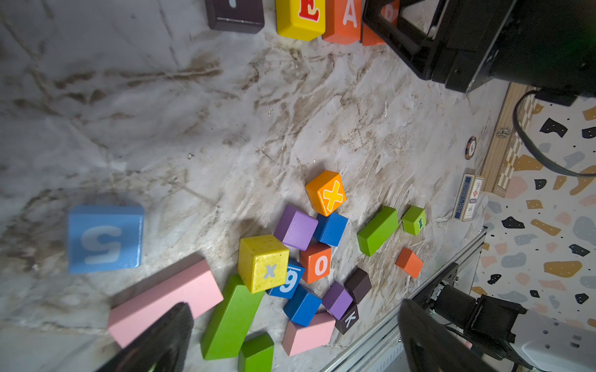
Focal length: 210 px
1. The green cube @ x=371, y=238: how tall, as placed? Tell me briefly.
It stands 0.017 meters high.
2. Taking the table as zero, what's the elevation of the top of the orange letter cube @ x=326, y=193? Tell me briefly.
It reaches 0.020 meters.
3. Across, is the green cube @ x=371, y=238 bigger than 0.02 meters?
yep
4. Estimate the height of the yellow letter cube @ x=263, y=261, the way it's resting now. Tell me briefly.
It stands 0.031 meters high.
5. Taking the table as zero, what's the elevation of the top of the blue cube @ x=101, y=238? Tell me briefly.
It reaches 0.016 meters.
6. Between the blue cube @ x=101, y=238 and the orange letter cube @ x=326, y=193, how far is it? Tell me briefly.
~0.150 meters
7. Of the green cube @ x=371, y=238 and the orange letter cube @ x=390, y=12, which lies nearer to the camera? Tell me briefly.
The orange letter cube is in front.
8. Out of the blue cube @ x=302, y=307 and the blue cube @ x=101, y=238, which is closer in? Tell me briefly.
Pretty sure it's the blue cube @ x=101, y=238.
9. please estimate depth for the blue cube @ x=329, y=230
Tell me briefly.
The blue cube @ x=329, y=230 sits about 0.204 meters away.
